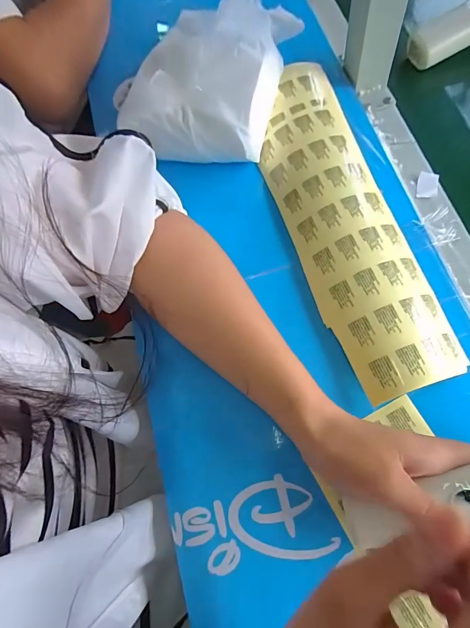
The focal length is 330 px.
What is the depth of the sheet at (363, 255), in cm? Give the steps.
Edges: (286, 65), (445, 380)
True size ≈ 33.3 cm
Size in the image = √((445 − 286)² + (380 − 65)²) = 353 px
Depth = focal length × true size ÷ size in the image = 330 × 33.3 ÷ 353 = 31.1 cm
